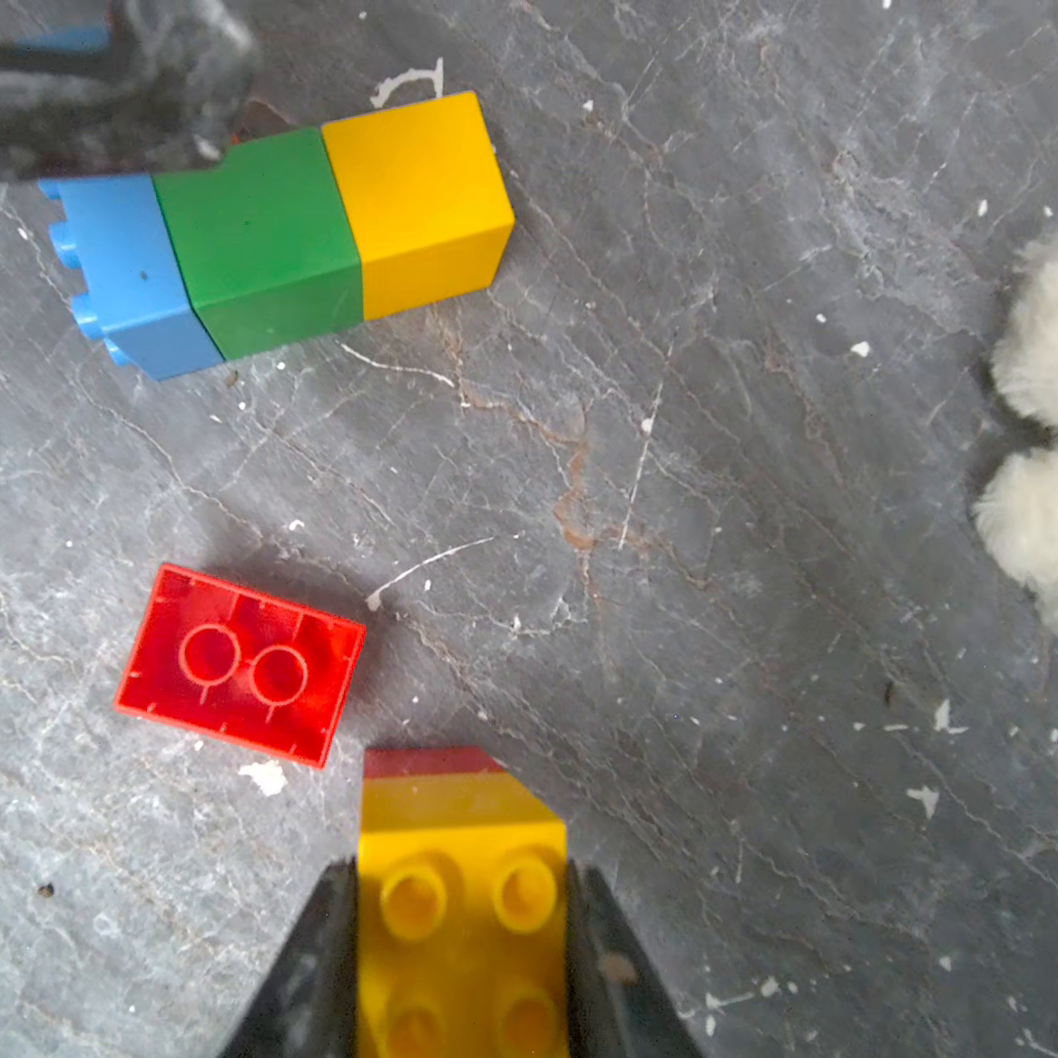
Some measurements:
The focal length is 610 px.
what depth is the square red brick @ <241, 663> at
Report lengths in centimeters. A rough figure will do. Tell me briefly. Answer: The distance between the lens and the square red brick @ <241, 663> is 14cm.
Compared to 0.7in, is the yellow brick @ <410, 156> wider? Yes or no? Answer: yes
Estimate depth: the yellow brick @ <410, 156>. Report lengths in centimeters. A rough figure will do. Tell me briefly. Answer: Relative to the camera, the yellow brick @ <410, 156> sits at a depth of 14cm.
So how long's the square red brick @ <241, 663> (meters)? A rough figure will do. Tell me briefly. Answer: Measured end to end, the square red brick @ <241, 663> is approximately 0.05m.
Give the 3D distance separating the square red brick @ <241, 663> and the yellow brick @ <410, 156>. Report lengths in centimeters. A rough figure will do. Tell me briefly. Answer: The square red brick @ <241, 663> and the yellow brick @ <410, 156> are 11cm apart.
